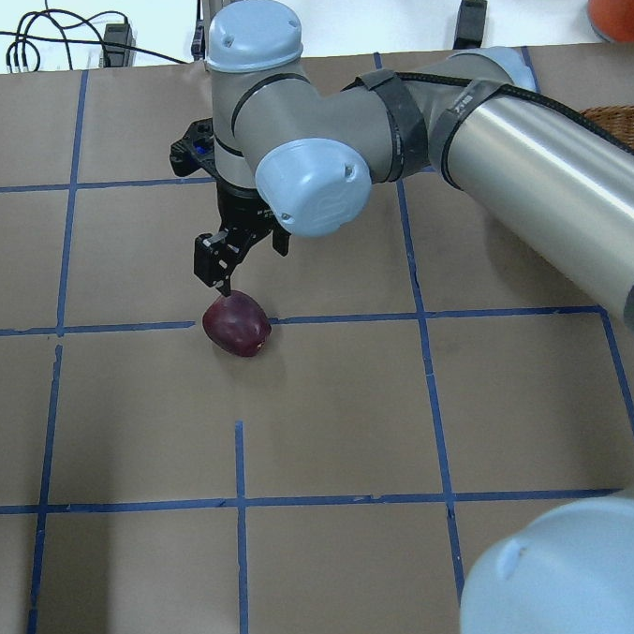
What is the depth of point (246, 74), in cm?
51.4
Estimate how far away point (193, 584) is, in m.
0.750
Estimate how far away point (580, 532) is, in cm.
21.6
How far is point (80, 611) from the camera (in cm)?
74.4
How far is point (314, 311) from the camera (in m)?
0.883
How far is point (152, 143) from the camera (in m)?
1.024
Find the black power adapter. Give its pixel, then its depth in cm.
(471, 19), 117.0 cm
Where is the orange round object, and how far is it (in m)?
(628, 19), 1.097 m
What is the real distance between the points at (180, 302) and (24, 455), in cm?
28.4
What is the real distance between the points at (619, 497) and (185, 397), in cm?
63.7
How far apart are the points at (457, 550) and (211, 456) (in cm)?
30.5
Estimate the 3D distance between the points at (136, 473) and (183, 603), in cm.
16.1
